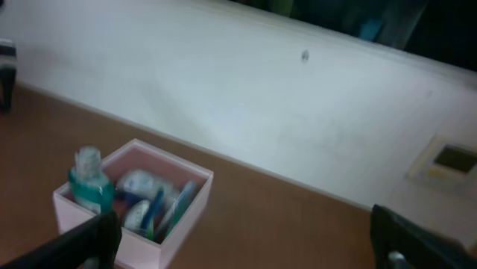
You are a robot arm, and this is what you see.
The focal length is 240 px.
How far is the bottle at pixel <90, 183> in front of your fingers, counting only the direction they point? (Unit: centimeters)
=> 21.1
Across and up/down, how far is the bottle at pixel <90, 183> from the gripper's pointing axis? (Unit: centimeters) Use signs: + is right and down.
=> (-21.1, 13.7)
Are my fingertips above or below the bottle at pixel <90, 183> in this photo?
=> below
